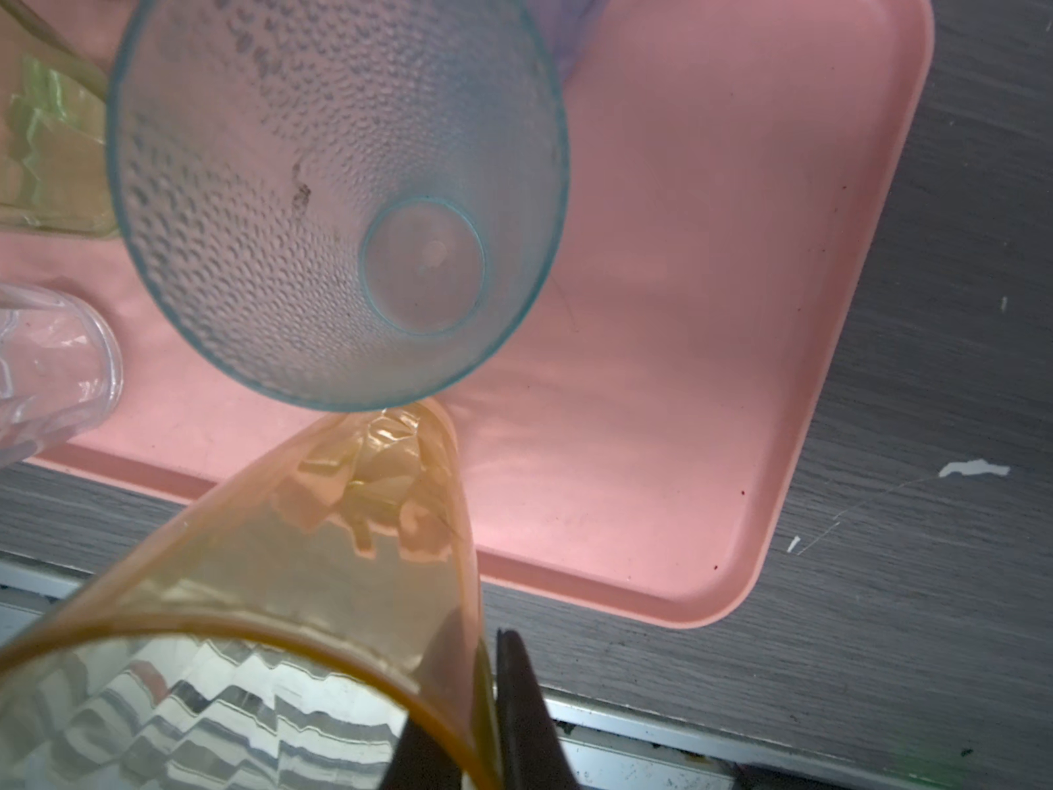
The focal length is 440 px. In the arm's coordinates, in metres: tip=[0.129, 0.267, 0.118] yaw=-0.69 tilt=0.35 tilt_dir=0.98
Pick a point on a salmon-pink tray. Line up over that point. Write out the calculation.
Salmon-pink tray: at (635, 415)
Spot straight below the gripper: (499, 486)
Error right in the image ≈ 0.062 m
Error up in the image ≈ 0.030 m
Image right, in the arm's axes = (cos(yaw), sin(yaw)) = (cos(-0.69), sin(-0.69)) = (0.771, -0.637)
Image up, in the arm's axes = (-sin(yaw), cos(yaw)) = (0.637, 0.771)
Move = error right × image right + error up × image up = 0.062 × (0.771, -0.637) + 0.030 × (0.637, 0.771) = (0.067, -0.016) m
New position = tip + move = (0.129, 0.267) + (0.067, -0.016) = (0.196, 0.251) m
Length of the move = √(0.067² + (-0.016)²) = 0.069 m
Lined up already (within 0.02 m)? 0.069 ≥ 0.02, so no
